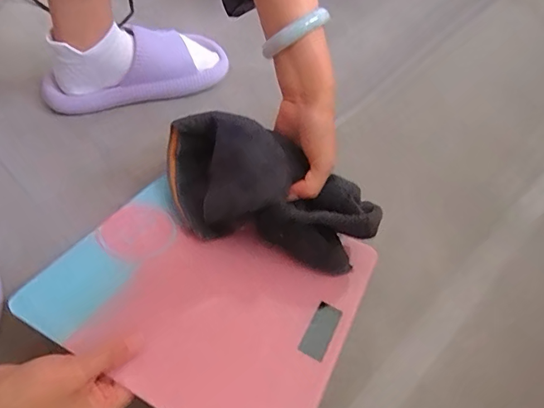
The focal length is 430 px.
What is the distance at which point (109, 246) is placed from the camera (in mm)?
421

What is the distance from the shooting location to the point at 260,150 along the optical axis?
404 mm

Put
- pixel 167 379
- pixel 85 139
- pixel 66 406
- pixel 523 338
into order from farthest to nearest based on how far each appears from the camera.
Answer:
pixel 85 139 > pixel 523 338 > pixel 167 379 > pixel 66 406

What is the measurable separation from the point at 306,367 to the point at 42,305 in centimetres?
23.1

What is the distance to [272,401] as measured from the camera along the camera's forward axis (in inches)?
13.34

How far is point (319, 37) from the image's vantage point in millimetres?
388

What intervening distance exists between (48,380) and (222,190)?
0.724 ft

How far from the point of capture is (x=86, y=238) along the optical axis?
0.418 metres

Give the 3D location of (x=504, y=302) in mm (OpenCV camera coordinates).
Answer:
(248, 105, 464)

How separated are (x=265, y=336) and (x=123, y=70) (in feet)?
1.308

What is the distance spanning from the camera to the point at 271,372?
1.171 ft

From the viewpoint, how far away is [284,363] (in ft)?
1.194

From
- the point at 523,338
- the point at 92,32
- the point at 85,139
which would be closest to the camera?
the point at 523,338

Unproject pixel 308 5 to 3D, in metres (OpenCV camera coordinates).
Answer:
(0.032, -0.178, 0.383)

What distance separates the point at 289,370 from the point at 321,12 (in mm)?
315

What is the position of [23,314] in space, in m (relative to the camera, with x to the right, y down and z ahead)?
(-0.208, 0.092, 0.350)

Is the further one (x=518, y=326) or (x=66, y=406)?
(x=518, y=326)

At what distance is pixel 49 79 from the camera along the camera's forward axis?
578mm

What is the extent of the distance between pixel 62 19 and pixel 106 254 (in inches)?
11.38

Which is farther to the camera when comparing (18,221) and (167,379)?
(18,221)

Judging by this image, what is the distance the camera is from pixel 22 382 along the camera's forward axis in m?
0.279

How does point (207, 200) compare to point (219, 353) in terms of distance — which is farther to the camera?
point (207, 200)

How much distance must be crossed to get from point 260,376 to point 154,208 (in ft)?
0.688
